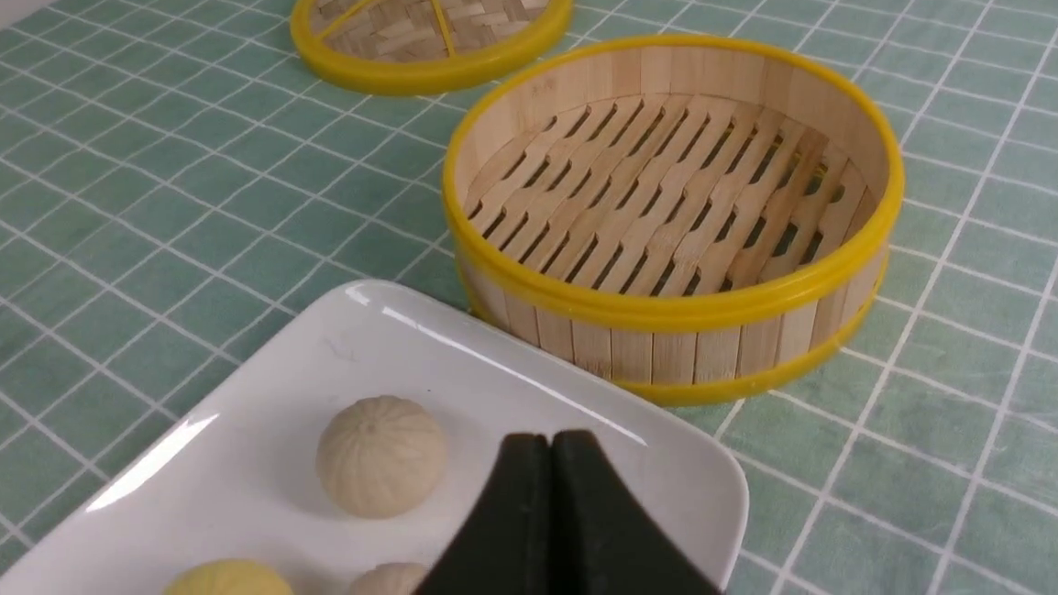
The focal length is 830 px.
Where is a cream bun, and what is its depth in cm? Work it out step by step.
Location: (380, 455)
Endpoints: (335, 506), (424, 409)
Apparent size = √((424 − 335)² + (506 − 409)²) = 132 px
Real size ≈ 5.2 cm
Depth = focal length × real size / apparent size = 830 × 5.2 / 132 = 32.7 cm
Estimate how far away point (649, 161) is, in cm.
46.7
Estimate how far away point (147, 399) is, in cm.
41.5
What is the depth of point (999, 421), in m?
0.354
